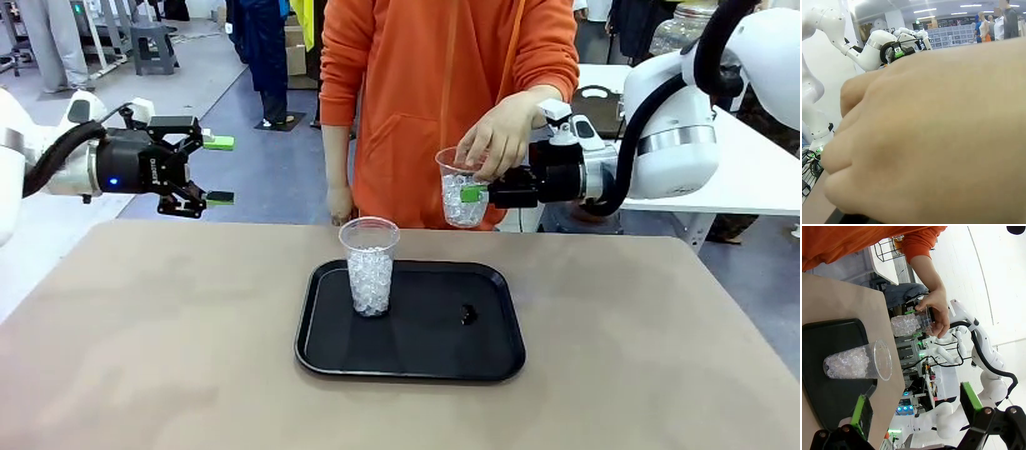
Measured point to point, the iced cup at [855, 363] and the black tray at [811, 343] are 4.6 inches apart.
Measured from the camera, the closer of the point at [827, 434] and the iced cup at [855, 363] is the point at [827, 434].
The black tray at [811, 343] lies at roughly 13.0 inches from the camera.
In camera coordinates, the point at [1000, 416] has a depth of 3.8 inches.
